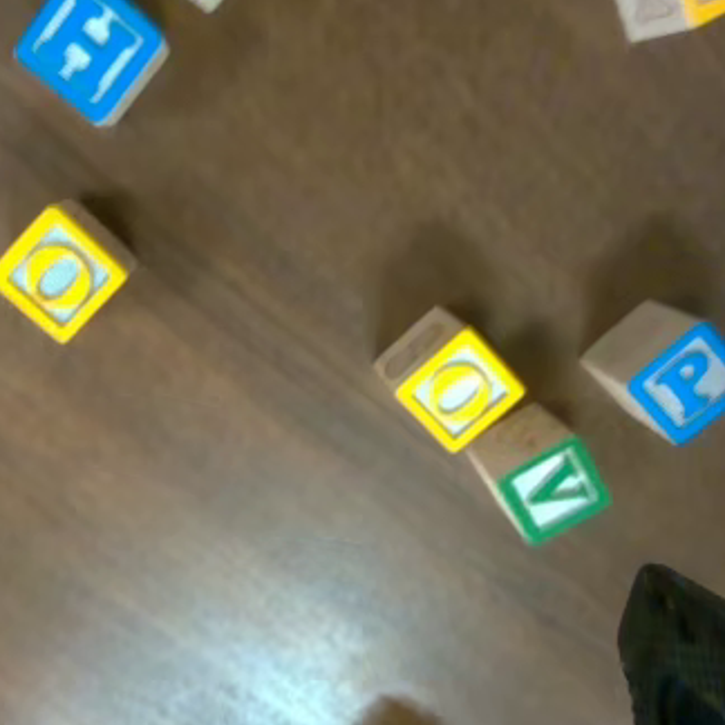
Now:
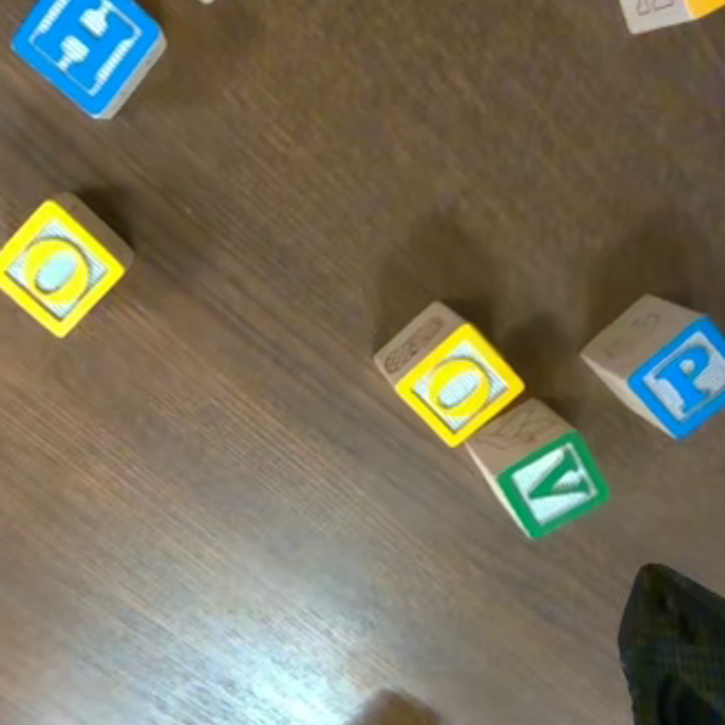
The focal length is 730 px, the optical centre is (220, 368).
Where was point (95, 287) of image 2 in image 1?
[97, 293]
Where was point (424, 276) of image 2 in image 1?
[424, 282]
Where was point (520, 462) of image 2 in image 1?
[520, 467]
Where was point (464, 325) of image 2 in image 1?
[464, 330]
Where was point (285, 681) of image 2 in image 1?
[286, 686]
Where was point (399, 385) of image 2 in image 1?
[399, 391]
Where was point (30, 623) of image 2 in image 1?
[31, 628]
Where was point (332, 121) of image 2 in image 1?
[333, 129]
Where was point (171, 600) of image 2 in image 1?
[172, 605]
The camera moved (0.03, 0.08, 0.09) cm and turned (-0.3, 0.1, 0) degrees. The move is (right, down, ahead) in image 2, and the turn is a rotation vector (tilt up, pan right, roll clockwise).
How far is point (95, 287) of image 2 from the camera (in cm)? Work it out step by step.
Same point in image 1: (97, 293)
Lens distortion: small
With the camera's turn undone = (97, 293) rotated by (0.3, -0.1, 0) degrees = (96, 289)
Shift in y = 289 − 287 = 2 px, too small to triangulate
Depth ≈ 21.5 cm
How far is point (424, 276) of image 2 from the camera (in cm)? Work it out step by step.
Same point in image 1: (424, 282)
Lens distortion: small
With the camera's turn undone = (424, 282) rotated by (0.3, -0.1, 0) degrees = (423, 278)
Shift in y = 278 − 276 = 2 px, too small to triangulate
Depth ≈ 24.5 cm
